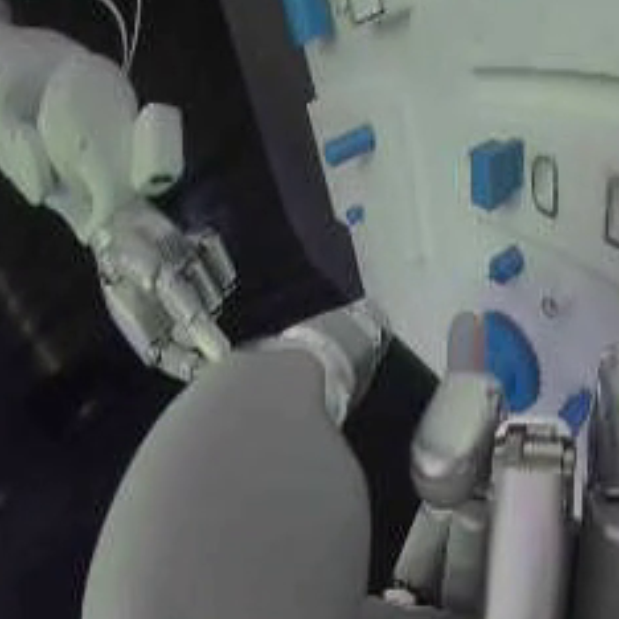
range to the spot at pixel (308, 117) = 38.7 cm.
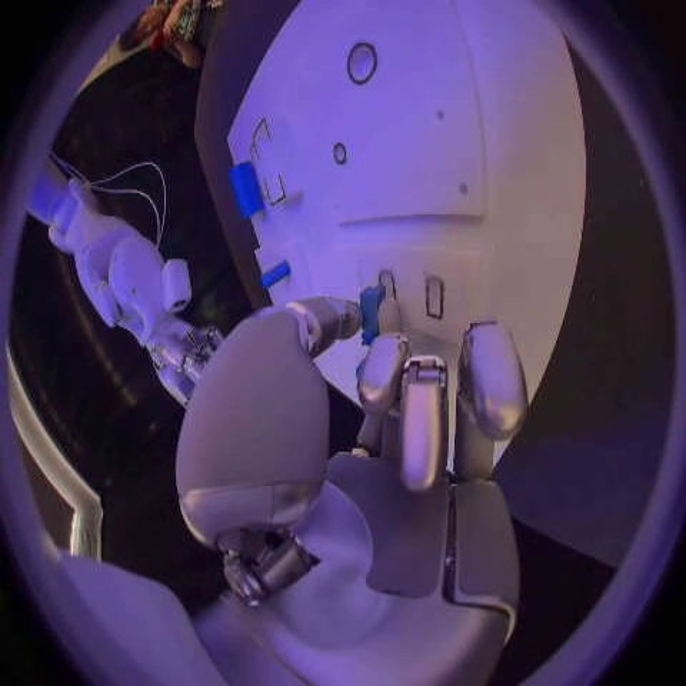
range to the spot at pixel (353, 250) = 14.9 cm.
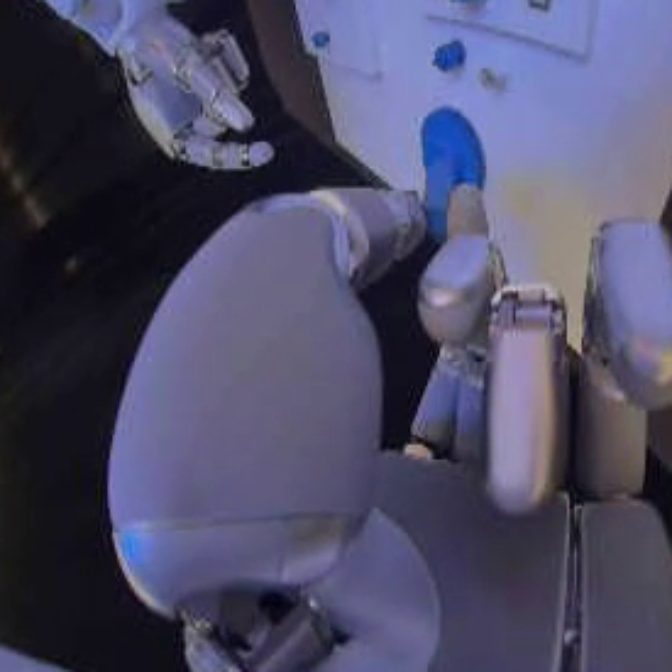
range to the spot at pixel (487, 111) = 17.0 cm.
